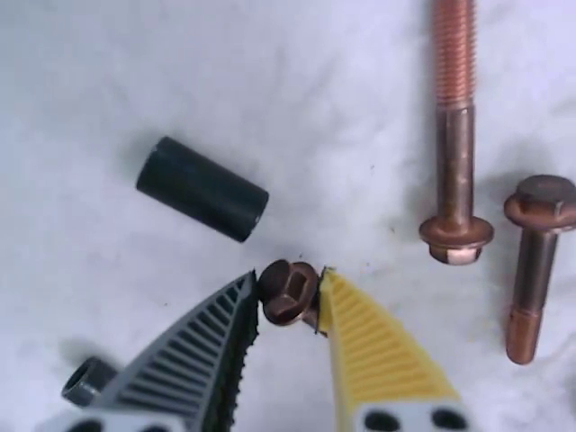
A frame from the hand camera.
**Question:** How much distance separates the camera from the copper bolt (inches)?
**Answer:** 5 inches

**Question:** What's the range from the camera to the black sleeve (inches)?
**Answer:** 5 inches

